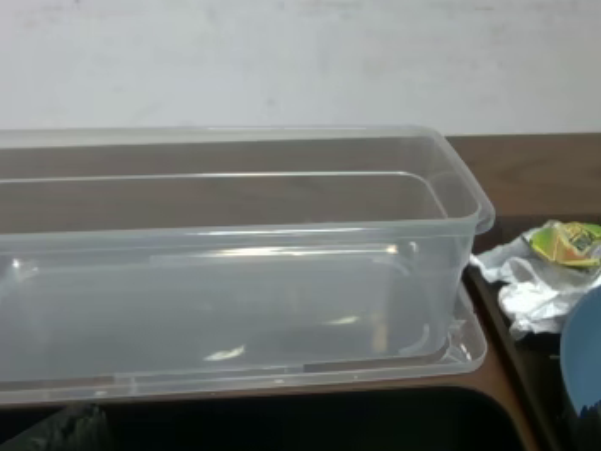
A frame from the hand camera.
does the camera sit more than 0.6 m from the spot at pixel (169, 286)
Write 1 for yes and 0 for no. 0
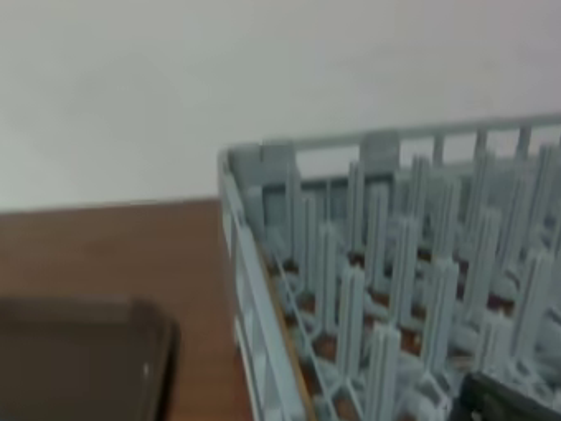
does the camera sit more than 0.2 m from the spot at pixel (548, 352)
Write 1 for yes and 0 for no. 1
